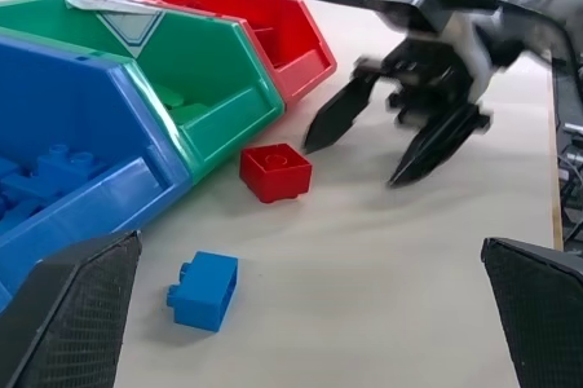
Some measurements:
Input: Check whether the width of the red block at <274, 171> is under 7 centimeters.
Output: Yes.
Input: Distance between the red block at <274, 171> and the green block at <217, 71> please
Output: About 10.8 centimeters.
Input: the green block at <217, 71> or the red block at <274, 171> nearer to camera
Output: The red block.
